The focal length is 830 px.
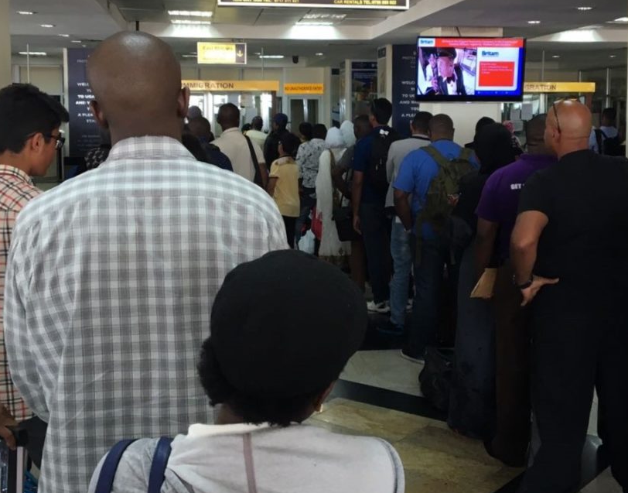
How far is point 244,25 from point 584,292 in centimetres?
1113

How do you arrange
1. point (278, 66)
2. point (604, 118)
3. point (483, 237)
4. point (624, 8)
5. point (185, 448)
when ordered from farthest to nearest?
point (278, 66), point (604, 118), point (624, 8), point (483, 237), point (185, 448)

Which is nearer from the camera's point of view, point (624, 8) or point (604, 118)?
point (624, 8)

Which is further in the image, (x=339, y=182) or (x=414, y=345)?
(x=339, y=182)

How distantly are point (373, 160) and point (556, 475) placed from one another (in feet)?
12.4

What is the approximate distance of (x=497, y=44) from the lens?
948 cm

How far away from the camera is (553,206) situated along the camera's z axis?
311 centimetres

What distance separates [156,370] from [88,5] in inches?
335

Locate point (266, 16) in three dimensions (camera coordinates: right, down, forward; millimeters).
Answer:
(-688, -3327, 11954)

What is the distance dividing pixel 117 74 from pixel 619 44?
1411cm

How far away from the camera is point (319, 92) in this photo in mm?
20822

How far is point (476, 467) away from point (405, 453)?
1.18 feet

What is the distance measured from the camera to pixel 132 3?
11.2m

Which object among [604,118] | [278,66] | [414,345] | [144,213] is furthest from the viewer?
[278,66]

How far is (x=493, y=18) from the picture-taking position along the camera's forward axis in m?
9.88

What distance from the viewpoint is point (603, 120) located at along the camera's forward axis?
12430mm

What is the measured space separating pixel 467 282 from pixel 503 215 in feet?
1.79

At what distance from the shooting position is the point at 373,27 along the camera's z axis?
12789 millimetres

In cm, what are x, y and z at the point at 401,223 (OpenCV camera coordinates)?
(65, -17, 612)

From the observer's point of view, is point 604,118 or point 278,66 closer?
point 604,118

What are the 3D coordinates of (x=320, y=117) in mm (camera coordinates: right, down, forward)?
(176, -3429, 21906)

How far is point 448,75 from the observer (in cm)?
952

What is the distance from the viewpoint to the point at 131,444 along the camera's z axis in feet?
3.76
